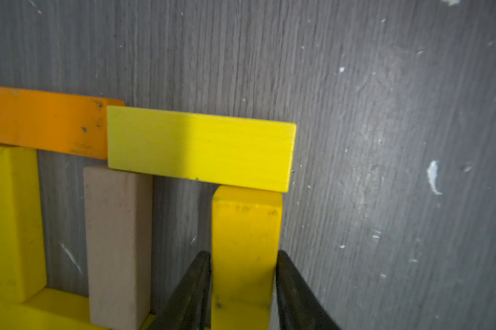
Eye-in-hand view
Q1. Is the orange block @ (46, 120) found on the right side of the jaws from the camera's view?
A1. no

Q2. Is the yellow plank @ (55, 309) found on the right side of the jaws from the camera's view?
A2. no

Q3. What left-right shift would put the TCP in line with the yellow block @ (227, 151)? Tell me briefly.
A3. It comes to 0.5 centimeters left.

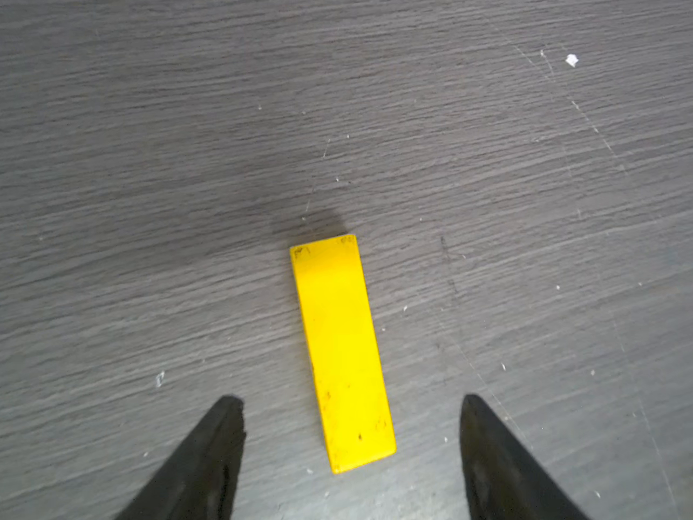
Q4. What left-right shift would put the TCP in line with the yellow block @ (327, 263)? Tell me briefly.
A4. It comes to 0.6 centimeters left.

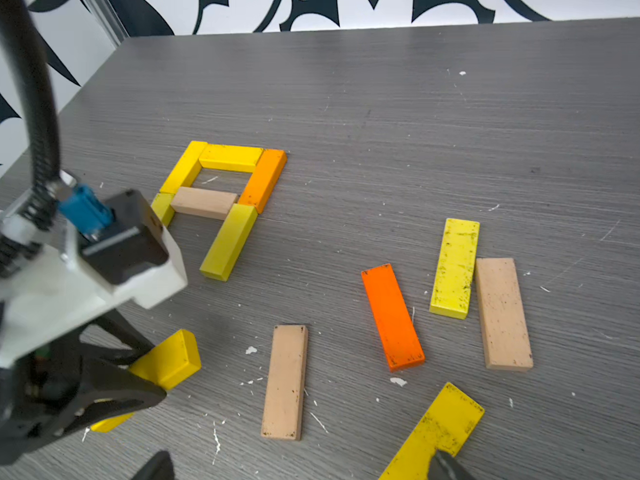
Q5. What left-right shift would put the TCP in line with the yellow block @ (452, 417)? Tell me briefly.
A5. It comes to 10.2 centimeters right.

